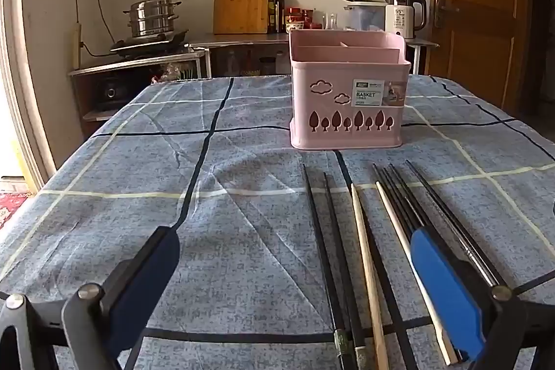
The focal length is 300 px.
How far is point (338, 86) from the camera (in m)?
0.342
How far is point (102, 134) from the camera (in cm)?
41.1
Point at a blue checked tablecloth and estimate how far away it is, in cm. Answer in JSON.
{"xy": [103, 200], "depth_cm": 26.7}
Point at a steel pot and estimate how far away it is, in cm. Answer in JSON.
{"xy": [152, 14], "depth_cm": 124.6}
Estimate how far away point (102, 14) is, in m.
1.364
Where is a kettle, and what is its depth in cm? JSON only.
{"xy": [403, 14], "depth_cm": 124.1}
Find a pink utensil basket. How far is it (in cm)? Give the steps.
Location: (349, 92)
Opposite edges: (291, 89), (406, 88)
Size in the image = sqrt((406 - 291)^2 + (89 - 88)^2) = 115 px
Real size ≈ 14.0 cm
Distance = focal length * real size / size in the image = 300 * 14.0 / 115 = 36.5 cm
